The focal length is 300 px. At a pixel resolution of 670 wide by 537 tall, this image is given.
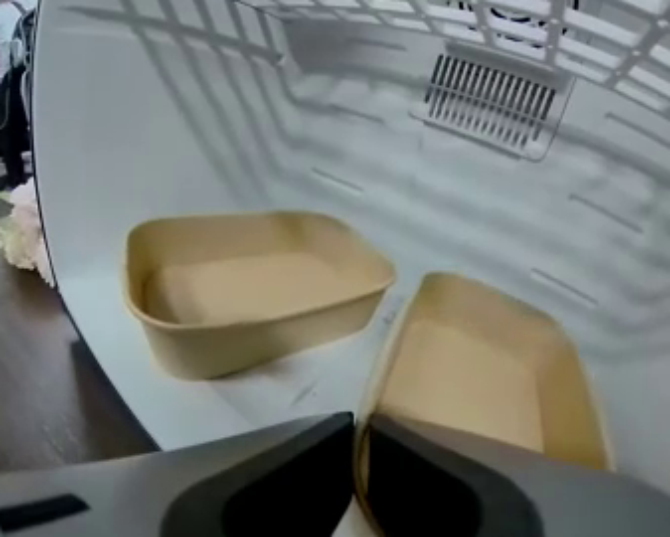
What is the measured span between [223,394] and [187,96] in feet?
0.664

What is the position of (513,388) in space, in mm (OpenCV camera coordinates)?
(104, 71, 151)

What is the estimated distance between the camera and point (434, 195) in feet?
0.734

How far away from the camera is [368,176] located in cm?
25.0

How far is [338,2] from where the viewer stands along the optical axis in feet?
0.492

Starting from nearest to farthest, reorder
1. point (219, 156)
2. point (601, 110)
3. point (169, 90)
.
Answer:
point (601, 110)
point (169, 90)
point (219, 156)

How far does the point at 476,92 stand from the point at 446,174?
0.064 meters

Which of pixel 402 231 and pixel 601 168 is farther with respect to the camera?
pixel 402 231

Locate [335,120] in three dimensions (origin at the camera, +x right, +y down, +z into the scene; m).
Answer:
(-0.002, -0.131, 0.250)

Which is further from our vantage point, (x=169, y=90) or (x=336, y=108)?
(x=336, y=108)

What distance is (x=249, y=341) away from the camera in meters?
0.149

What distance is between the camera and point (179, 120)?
0.199 m

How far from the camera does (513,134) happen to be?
0.178 m

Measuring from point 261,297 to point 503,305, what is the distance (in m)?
0.168

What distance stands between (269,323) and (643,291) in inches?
9.69

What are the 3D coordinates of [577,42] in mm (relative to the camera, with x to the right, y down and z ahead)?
(105, -102, 89)

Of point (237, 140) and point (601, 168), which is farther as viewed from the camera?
point (237, 140)

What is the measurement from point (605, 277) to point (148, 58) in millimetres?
343

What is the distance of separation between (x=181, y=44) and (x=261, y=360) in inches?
8.43

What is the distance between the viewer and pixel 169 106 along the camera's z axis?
188mm

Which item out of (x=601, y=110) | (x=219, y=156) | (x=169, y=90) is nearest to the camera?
(x=601, y=110)

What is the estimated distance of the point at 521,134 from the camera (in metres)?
0.174

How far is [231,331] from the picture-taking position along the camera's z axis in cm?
13.9
